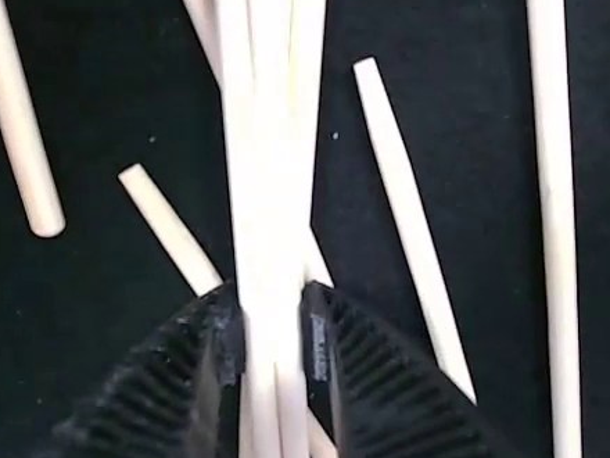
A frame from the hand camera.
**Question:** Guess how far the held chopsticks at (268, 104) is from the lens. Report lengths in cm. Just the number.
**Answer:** 11.3

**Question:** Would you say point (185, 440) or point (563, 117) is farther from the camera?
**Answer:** point (563, 117)

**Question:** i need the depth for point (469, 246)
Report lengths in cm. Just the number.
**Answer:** 12.6

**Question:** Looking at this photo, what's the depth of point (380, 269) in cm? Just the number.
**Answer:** 12.7

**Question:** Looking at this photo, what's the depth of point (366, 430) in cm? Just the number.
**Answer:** 9.3

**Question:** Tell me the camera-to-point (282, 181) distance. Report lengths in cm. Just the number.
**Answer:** 11.8

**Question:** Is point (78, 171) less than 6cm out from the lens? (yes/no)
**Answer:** no

